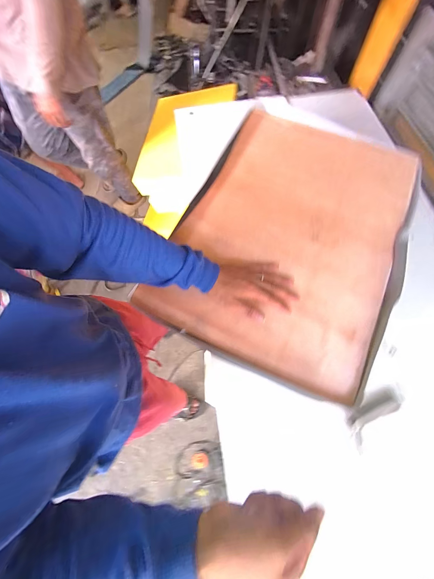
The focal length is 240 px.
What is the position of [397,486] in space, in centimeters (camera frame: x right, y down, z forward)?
(42.8, 46.6, 55.9)

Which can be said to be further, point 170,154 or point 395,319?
point 170,154

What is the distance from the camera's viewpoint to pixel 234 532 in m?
0.24

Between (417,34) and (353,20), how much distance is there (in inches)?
45.05

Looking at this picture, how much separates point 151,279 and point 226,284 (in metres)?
0.14

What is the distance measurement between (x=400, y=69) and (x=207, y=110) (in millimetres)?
628

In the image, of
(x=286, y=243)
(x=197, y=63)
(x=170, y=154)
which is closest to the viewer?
(x=286, y=243)

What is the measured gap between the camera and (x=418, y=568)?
431 millimetres

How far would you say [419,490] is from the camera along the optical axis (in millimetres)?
531

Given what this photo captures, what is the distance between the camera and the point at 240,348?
1.435 ft

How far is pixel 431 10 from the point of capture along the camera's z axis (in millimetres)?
601

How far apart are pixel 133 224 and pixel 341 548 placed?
762mm

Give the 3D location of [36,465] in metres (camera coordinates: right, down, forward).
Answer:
(-0.173, 0.169, 0.226)

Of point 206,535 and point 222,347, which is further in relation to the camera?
point 222,347

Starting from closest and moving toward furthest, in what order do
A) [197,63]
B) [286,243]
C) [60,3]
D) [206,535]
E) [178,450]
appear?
[206,535] < [286,243] < [60,3] < [178,450] < [197,63]

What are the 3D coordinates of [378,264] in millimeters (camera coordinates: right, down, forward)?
(338, -51, 494)

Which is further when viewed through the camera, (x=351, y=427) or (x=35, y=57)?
(x=35, y=57)

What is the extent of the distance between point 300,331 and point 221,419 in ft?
3.14

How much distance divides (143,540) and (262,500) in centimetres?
13.8

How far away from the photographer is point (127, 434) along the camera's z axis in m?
0.48

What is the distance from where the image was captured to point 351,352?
16.87 inches

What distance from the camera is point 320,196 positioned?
0.55 m

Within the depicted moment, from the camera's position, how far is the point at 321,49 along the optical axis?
121.3 centimetres
